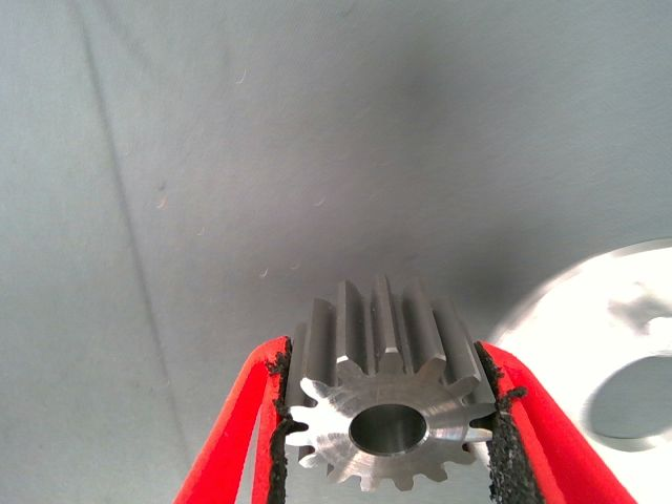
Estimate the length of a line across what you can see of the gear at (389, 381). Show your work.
True size ≈ 4.2 cm
Edges: (386, 279), (392, 479)
Size in pixels = √((392 − 386)² + (479 − 279)²) = 200 px
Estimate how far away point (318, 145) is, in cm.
13.2
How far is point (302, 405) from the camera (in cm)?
7.6
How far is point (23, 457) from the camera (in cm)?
19.2
